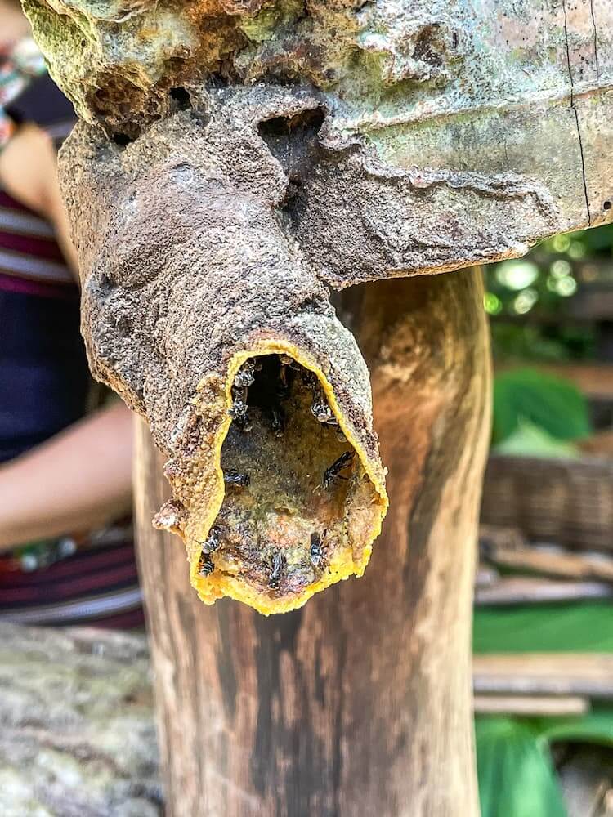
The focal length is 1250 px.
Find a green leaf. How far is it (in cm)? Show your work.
Pixel: (538, 405)
Edge pixels: (494, 396), (588, 415)
Span in pixels = √((588 - 494)² + (415 - 396)²) = 96 px
Actual span ≈ 7.8 cm
Distance = focal length × actual span / span in pixels = 1250 × 7.8 / 96 = 101.6 cm
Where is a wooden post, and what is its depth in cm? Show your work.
Pixel: (356, 637)
Edge pixels: (262, 813), (475, 270)
Span in pixels = √((475 - 262)² + (813 - 270)²) = 583 px
Actual span ≈ 16.4 cm
Distance = focal length × actual span / span in pixels = 1250 × 16.4 / 583 = 35.2 cm
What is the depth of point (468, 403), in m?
0.345
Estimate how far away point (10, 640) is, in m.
0.477
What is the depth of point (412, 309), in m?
0.321
